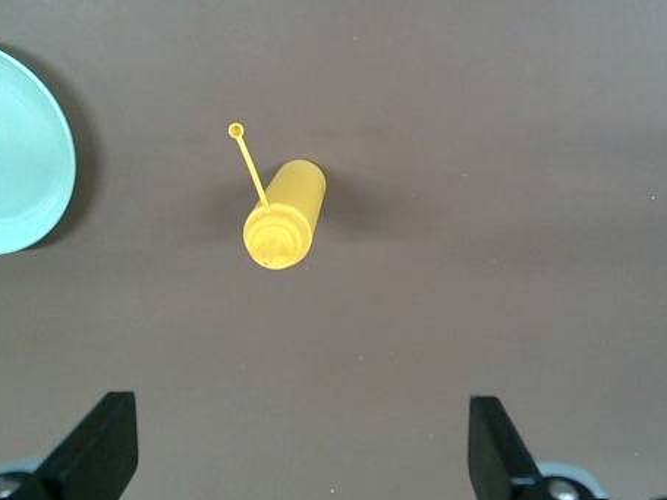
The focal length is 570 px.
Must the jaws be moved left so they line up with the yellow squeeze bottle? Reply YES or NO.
YES
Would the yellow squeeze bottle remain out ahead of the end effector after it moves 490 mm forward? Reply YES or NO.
NO
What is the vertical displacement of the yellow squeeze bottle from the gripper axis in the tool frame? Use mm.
up: 21 mm
